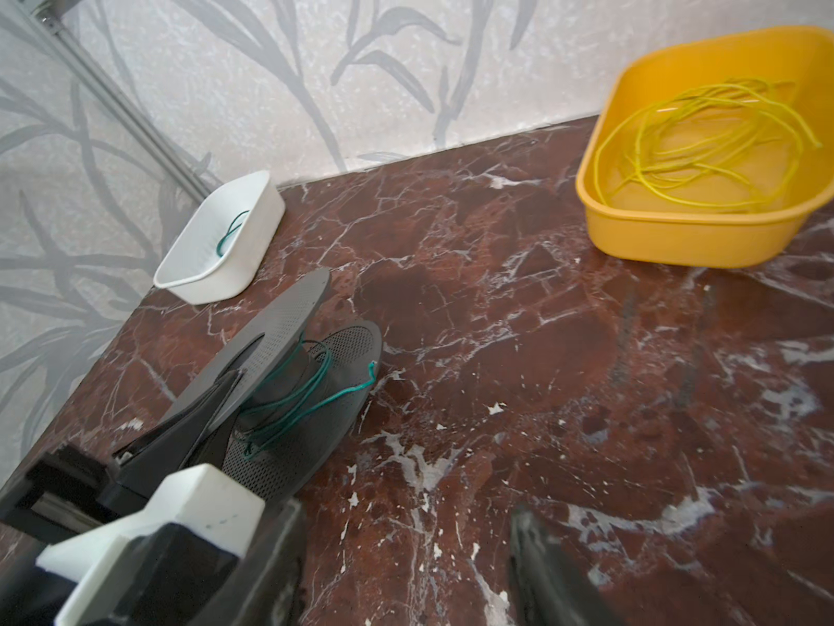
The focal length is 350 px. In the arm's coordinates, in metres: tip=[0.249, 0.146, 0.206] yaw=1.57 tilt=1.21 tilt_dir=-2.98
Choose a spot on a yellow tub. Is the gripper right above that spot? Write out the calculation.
Yellow tub: at (657, 233)
Spot straight below the gripper: (517, 585)
Gap right in the picture ≈ 0.163 m
Gap up in the picture ≈ 0.205 m
Picture right, in the arm's axes = (cos(yaw), sin(yaw)) = (cos(1.57), sin(1.57)) = (0.001, 1.000)
Picture up, in the arm's axes = (-sin(yaw), cos(yaw)) = (-1.000, 0.001)
Move = gap right × picture right + gap up × picture up = 0.163 × (0.001, 1.000) + 0.205 × (-1.000, 0.001) = (-0.205, 0.163) m
Target = tip + move = (0.249, 0.146) + (-0.205, 0.163) = (0.044, 0.309) m
Distance to move = √((-0.205)² + 0.163²) = 0.262 m
Lined up (within 0.02 m)? 0.262 ≥ 0.02, so no
